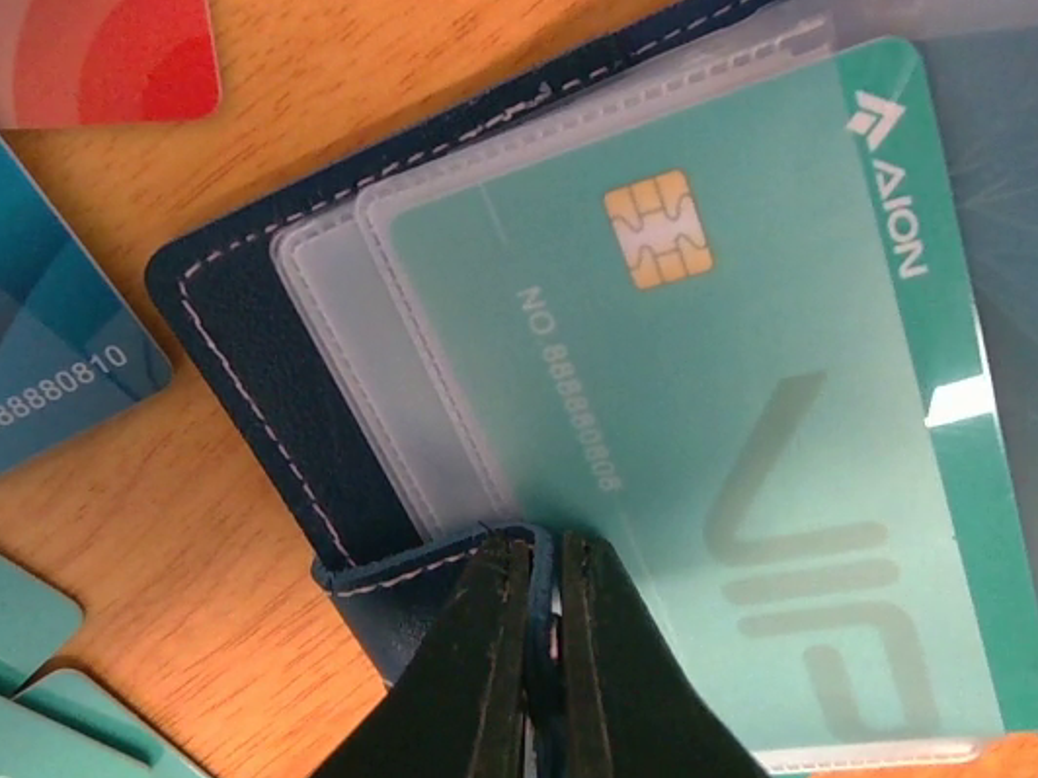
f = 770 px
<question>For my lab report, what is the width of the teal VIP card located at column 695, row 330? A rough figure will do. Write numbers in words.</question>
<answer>Five centimetres.</answer>
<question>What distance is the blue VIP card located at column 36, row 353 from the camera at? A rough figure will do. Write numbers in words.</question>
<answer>Nine centimetres.</answer>
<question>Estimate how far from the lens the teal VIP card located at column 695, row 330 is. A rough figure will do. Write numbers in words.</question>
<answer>Eight centimetres.</answer>
